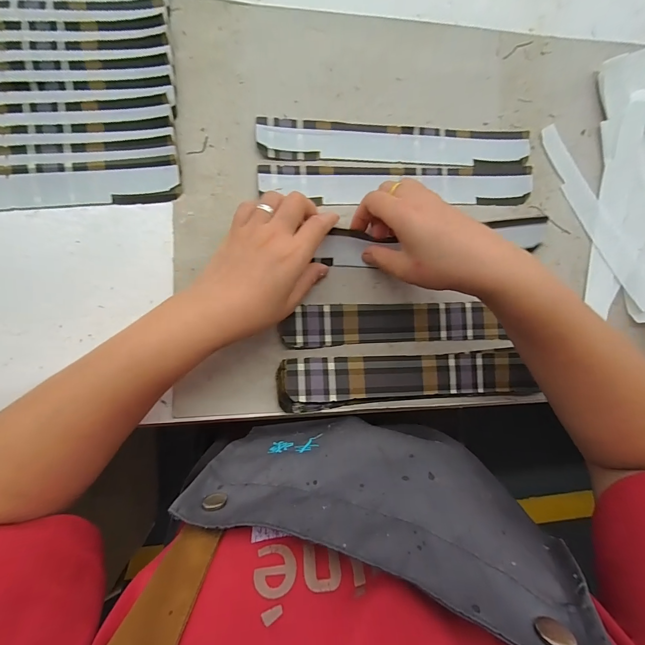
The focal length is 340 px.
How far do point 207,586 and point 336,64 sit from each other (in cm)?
40.0

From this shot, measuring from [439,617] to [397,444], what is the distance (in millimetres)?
108

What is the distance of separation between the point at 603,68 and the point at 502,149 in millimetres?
133

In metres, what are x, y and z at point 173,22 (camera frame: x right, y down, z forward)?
(-0.127, -0.256, 0.289)

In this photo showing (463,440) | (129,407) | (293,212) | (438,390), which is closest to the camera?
(129,407)

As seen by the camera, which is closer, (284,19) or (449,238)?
(449,238)

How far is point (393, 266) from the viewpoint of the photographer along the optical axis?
0.880ft

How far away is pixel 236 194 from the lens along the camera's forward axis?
0.987 feet

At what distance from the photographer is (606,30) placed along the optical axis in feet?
1.151

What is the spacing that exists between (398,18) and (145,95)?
0.242 metres

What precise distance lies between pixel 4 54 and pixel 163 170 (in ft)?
0.484

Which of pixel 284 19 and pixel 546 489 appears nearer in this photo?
pixel 284 19

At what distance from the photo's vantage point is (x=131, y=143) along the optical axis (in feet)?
0.931

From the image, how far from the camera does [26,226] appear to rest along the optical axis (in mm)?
275

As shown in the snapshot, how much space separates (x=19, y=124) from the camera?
0.272 meters

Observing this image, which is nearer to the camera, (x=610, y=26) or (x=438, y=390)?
(x=438, y=390)

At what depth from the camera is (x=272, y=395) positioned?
297mm

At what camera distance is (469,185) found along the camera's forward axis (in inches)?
12.89

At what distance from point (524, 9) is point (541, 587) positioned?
18.98 inches

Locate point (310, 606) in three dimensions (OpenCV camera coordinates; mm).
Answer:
(-5, 133, 159)

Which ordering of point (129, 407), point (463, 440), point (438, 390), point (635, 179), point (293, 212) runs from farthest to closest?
point (463, 440)
point (635, 179)
point (438, 390)
point (293, 212)
point (129, 407)

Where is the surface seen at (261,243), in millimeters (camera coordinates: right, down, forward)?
(-44, -58, 248)

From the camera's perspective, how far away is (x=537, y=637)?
143 mm
